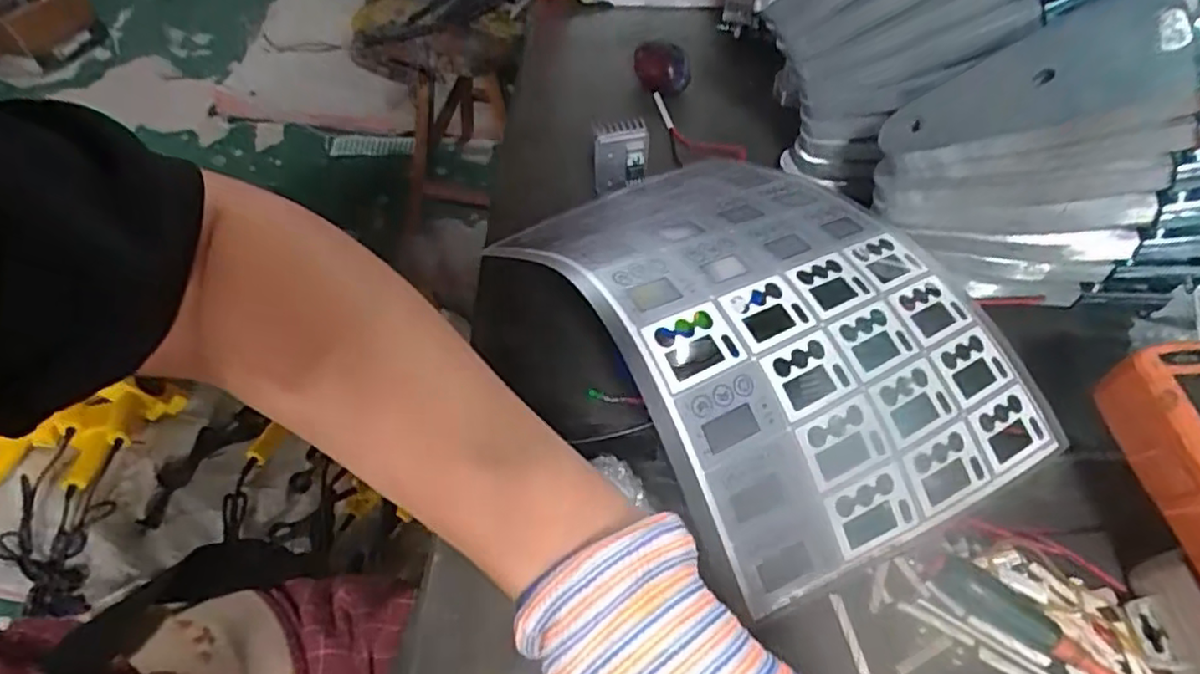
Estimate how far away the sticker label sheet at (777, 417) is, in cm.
32.0
